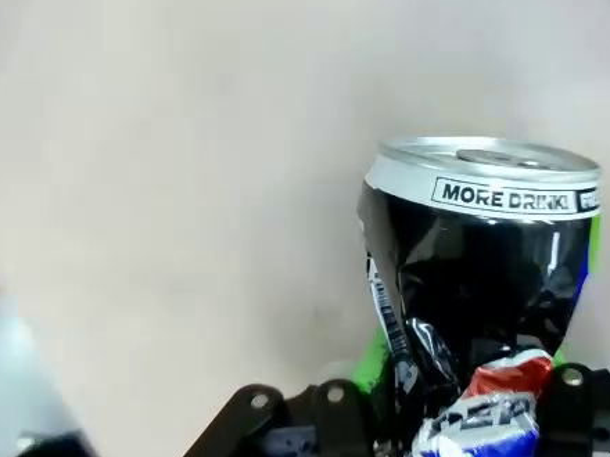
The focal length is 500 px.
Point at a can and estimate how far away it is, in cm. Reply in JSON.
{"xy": [481, 226], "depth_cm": 10.4}
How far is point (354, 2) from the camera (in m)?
0.169
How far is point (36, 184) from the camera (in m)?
0.203
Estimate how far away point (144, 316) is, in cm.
21.7
